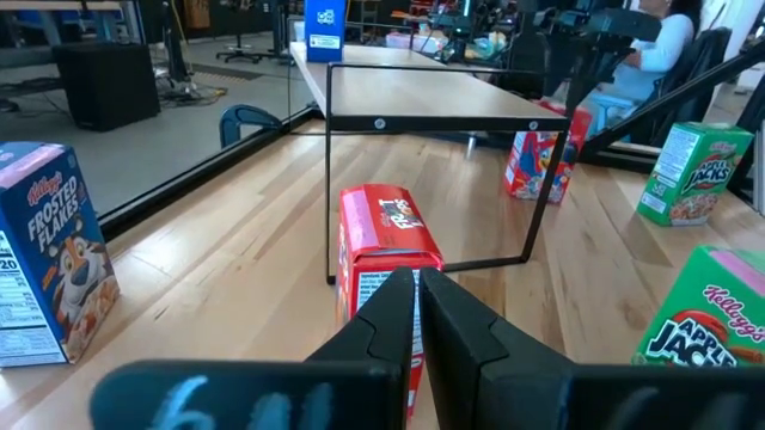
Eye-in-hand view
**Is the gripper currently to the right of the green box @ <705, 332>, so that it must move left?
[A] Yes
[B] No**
B

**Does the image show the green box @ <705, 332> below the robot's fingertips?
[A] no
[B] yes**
B

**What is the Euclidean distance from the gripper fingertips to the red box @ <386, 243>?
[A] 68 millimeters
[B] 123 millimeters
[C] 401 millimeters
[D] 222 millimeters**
A

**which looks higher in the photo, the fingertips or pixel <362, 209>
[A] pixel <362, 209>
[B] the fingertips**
A

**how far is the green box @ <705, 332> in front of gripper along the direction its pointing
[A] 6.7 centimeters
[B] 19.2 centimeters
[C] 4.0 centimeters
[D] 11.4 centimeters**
A

